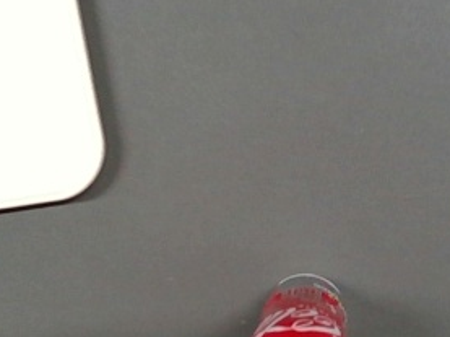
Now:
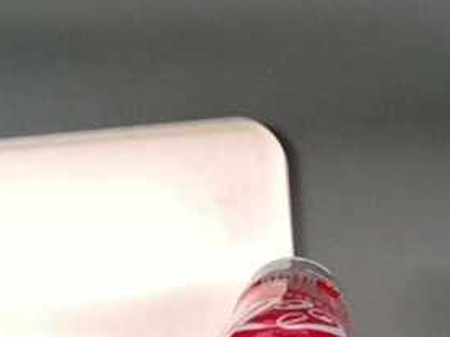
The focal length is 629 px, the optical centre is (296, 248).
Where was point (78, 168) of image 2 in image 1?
out of view
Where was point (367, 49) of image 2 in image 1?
out of view
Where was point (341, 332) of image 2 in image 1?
moved
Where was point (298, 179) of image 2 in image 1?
out of view
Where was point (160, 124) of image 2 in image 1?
out of view
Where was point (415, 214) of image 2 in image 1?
out of view
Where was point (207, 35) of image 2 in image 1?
out of view
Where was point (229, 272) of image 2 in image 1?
out of view
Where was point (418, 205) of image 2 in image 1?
out of view
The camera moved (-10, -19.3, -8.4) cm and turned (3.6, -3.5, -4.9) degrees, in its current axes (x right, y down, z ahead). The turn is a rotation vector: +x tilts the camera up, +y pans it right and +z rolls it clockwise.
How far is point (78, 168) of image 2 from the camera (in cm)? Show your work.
Same point in image 1: out of view, so can't triangulate
Depth ≈ 47.9 cm
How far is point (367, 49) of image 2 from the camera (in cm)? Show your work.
Same point in image 1: out of view, so can't triangulate
Depth ≈ 44.9 cm
